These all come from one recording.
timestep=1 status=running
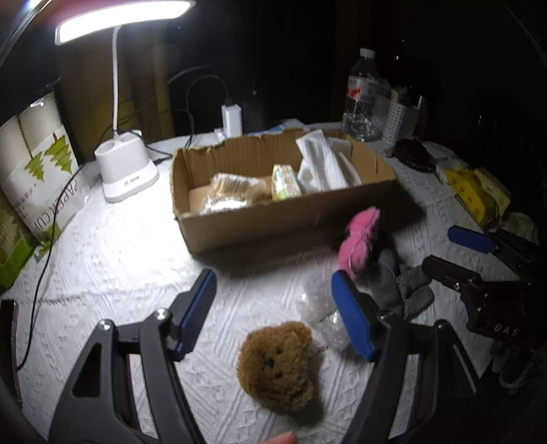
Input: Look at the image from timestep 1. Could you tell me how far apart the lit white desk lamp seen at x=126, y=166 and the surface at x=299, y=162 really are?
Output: approximately 28.9cm
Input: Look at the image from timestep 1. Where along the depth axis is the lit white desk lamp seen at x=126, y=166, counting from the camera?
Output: approximately 28.1cm
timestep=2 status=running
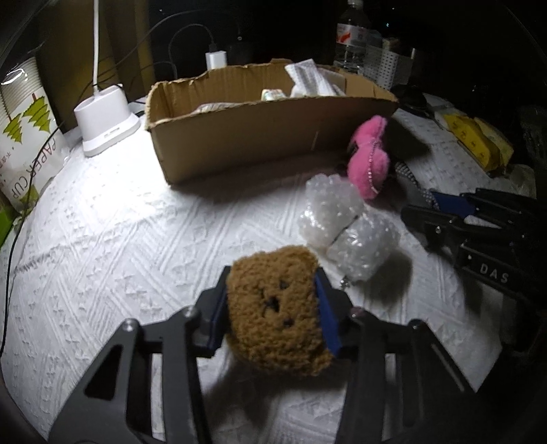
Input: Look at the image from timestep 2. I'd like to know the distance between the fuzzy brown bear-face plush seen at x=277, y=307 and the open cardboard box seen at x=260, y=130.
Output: approximately 13.3cm
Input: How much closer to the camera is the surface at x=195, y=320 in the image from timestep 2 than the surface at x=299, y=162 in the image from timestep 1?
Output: 24.1cm
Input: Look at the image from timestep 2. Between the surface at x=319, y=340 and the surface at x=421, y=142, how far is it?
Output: approximately 33.0cm
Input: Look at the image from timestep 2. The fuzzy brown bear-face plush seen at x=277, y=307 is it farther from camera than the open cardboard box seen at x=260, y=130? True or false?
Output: false
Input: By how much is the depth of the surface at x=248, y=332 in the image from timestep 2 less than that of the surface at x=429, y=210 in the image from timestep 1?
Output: 20.8cm
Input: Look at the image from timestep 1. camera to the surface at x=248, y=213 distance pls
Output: approximately 18.2cm
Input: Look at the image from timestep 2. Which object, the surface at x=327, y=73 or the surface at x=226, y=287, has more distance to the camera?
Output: the surface at x=327, y=73
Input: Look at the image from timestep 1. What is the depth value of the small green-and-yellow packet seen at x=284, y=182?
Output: approximately 22.9cm
